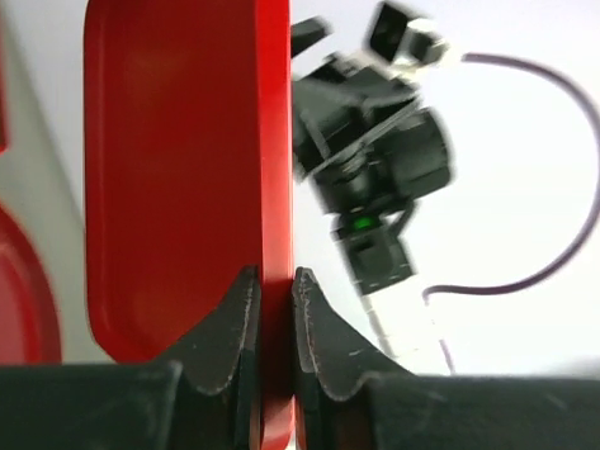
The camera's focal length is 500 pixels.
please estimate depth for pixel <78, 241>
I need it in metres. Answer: 0.739 m.
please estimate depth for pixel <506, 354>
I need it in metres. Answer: 0.967 m.
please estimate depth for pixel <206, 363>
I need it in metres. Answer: 0.077 m.
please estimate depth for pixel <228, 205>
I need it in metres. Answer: 0.147 m.
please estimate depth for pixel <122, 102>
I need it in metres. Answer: 0.232 m.
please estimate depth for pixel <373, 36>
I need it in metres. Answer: 0.405 m.
